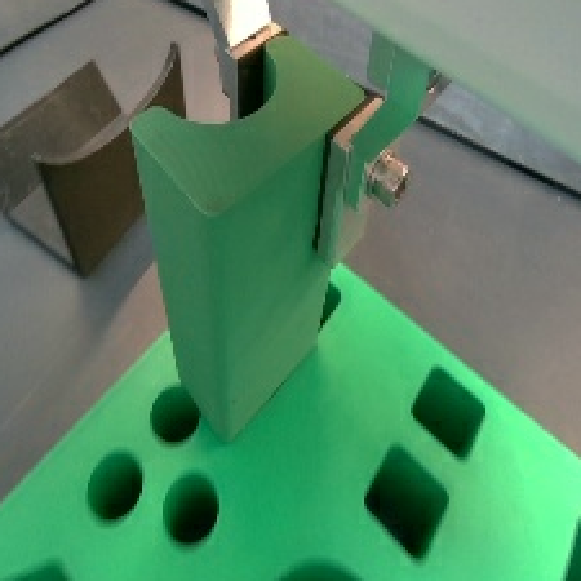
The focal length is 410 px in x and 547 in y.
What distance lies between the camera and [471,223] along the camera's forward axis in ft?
1.05

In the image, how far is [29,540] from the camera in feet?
0.48

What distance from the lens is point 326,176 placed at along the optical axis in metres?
0.12

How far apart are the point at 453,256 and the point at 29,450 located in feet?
0.94

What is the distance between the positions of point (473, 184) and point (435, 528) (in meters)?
0.24

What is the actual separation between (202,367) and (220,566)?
5.6cm

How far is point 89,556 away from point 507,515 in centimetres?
16.3

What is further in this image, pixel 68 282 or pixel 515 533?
pixel 68 282

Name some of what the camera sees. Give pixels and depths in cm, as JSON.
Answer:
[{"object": "green board", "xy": [282, 502], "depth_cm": 16.2}]

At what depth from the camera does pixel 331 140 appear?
11.3cm

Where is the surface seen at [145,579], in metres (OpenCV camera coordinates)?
(-0.052, 0.079, 0.144)

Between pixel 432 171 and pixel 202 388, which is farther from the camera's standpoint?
pixel 432 171

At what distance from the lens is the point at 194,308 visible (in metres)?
0.12

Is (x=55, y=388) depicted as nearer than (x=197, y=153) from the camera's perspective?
No

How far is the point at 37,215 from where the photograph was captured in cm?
28.5

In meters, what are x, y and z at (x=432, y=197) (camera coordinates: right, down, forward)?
(0.114, -0.057, 0.331)

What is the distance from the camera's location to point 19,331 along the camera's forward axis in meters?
0.24

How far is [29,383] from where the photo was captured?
22.9cm
